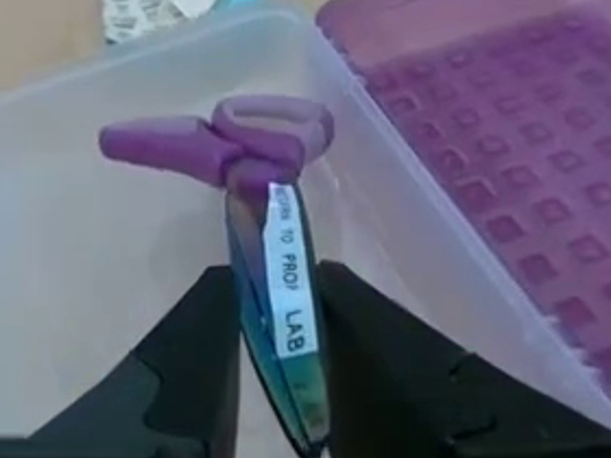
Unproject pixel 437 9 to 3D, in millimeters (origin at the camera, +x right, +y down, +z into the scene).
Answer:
(52, -88, 286)

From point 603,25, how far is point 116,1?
0.214 metres

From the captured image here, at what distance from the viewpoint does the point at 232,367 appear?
7.7cm

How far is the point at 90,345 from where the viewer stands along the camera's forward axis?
0.207 m

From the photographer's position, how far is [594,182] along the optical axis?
0.239 meters

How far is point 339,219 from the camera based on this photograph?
0.235m

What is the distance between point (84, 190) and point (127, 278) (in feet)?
0.153

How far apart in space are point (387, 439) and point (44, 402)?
14.7 centimetres

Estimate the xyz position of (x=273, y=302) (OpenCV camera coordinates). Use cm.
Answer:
(-0.5, 1.0, 10.0)

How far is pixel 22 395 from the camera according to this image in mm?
197

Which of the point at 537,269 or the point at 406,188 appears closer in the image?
the point at 537,269

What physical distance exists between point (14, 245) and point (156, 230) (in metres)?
0.051

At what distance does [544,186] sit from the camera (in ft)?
0.787

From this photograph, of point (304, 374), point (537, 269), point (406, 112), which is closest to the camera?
point (304, 374)

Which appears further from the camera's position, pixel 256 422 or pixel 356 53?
pixel 356 53

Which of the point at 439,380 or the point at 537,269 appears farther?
the point at 537,269

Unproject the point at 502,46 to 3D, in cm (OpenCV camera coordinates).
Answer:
(7.8, -7.3, 29.1)

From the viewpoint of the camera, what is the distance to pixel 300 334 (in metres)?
0.096

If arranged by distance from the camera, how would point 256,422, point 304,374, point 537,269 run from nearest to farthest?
point 304,374 → point 256,422 → point 537,269

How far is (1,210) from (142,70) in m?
0.076

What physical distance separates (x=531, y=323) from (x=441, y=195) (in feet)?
0.159

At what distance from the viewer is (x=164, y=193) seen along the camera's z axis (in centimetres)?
24.5

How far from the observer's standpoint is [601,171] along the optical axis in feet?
0.796
